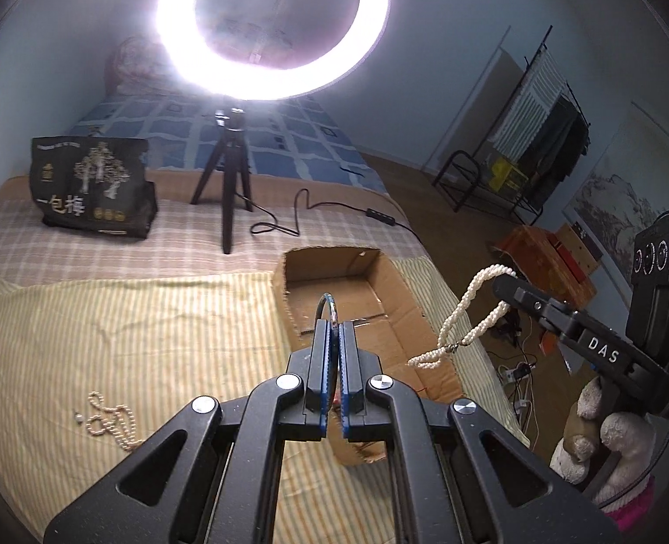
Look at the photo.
distance camera the point at [370, 136]
Roughly is fine.
1.71 m.
Guess how far the point at [160, 389] is from the lens. Roughly is fine.
0.22 m.
What distance separates the point at [160, 389] from the point at [480, 225]? Roughly is fine.
2.10 m.
What's the z-distance of the point at [350, 340] from the camera? Roughly is fine.
0.10 m.
What's the range from the camera to the point at [492, 381]? Roughly is fine.
0.40 m.
